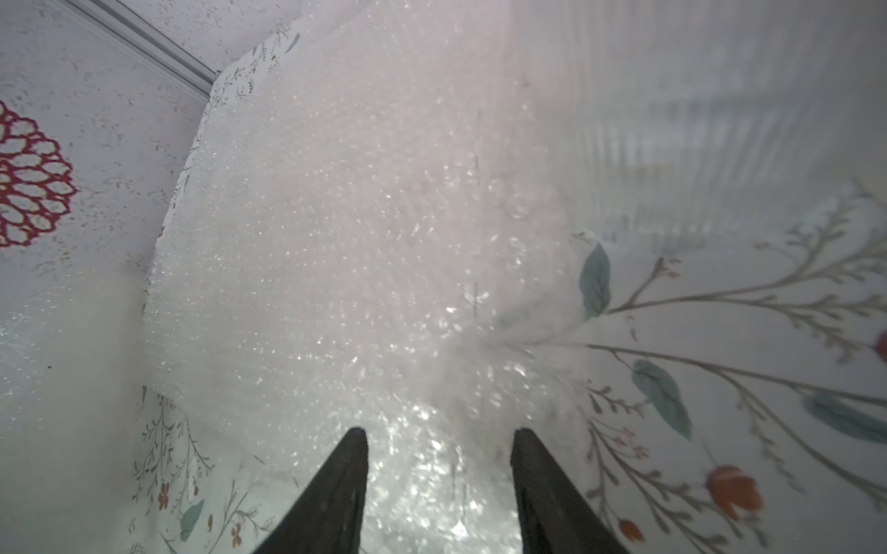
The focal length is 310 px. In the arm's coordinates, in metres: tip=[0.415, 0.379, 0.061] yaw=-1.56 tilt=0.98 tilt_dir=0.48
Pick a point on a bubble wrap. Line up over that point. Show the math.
Bubble wrap: pixel (365, 255)
Going straight down, the gripper lands at: (495, 437)
Offset right in the image ≈ -0.078 m
Offset up in the image ≈ 0.092 m
Image right, in the arm's axes = (cos(yaw), sin(yaw)) = (cos(-1.56), sin(-1.56)) = (0.011, -1.000)
Image up, in the arm's axes = (-sin(yaw), cos(yaw)) = (1.000, 0.011)
Move = offset right × image right + offset up × image up = -0.078 × (0.011, -1.000) + 0.092 × (1.000, 0.011) = (0.091, 0.079) m
Goal = tip + move = (0.415, 0.379) + (0.091, 0.079) = (0.506, 0.458) m
Distance to move = √(0.091² + 0.079²) = 0.121 m
Lined up to begin with (within 0.02 m)? 0.121 ≥ 0.02, so no
